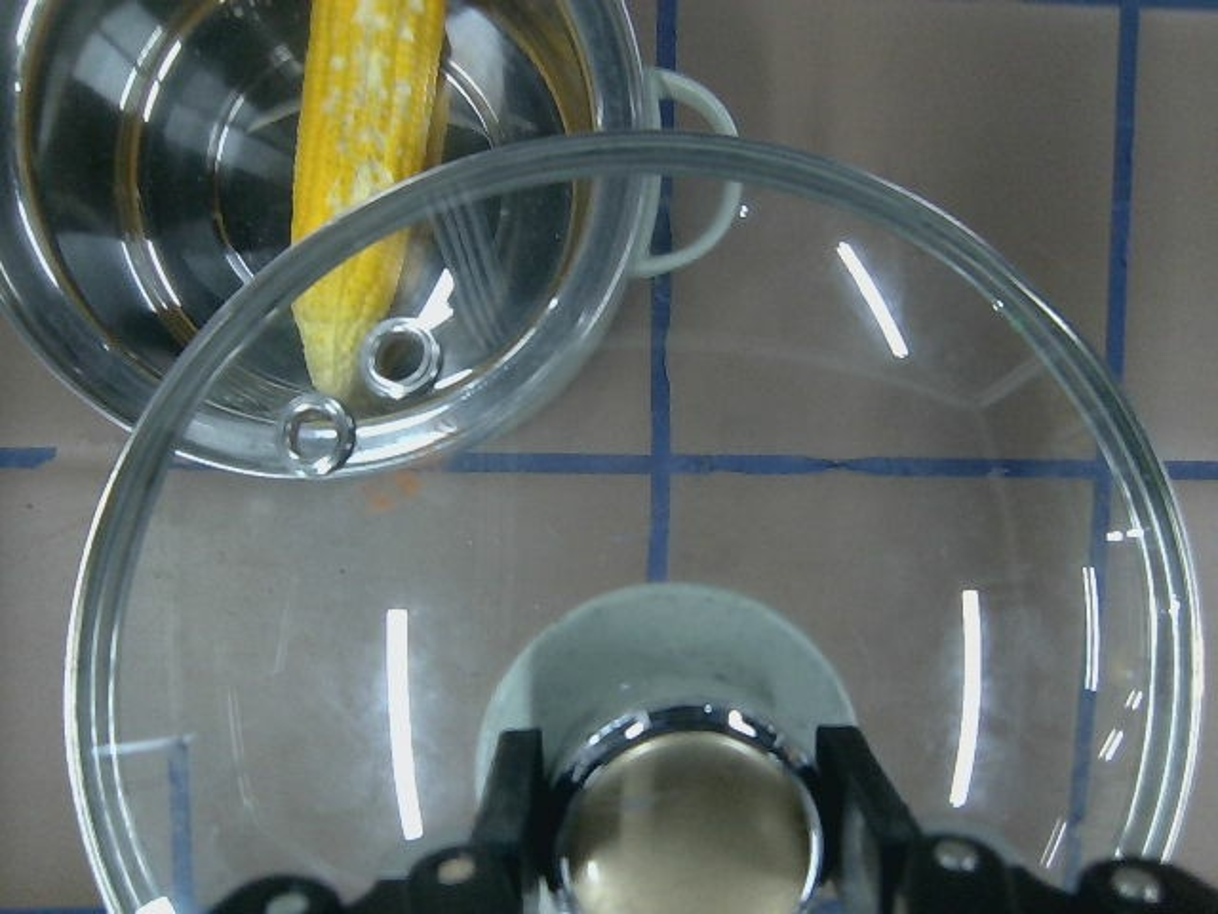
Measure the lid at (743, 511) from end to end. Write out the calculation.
Actual size ≈ 23.6 cm
Edges: (94, 531), (1170, 499)
Apparent size = √((1170 - 94)² + (531 - 499)²) = 1076 px
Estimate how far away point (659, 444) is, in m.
0.451
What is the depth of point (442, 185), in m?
0.196
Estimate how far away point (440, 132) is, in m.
0.381
